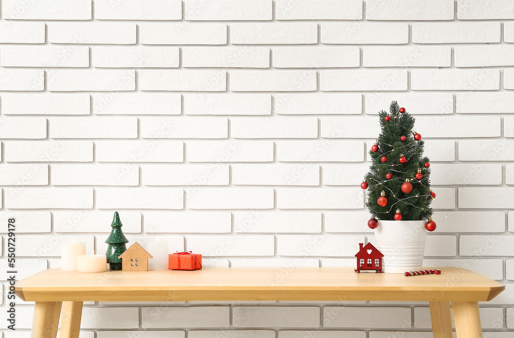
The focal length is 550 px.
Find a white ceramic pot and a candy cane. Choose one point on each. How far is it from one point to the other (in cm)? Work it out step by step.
White ceramic pot: pixel (401, 245), depth ≈ 133.3 cm
Candy cane: pixel (423, 272), depth ≈ 132.5 cm
Gap across the image ≈ 8.3 cm
Depth gap = 133.3 - 132.5 = 0.8 cm
Straight-line distance = √(gap across the image² + depth gap²) = √(8.3² + 0.8²) = 8.3 cm
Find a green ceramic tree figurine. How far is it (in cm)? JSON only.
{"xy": [115, 243], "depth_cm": 140.4}
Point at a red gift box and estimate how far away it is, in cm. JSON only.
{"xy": [184, 261], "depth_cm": 139.6}
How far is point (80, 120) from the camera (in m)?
1.491
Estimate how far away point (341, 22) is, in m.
1.496
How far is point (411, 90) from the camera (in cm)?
148.9
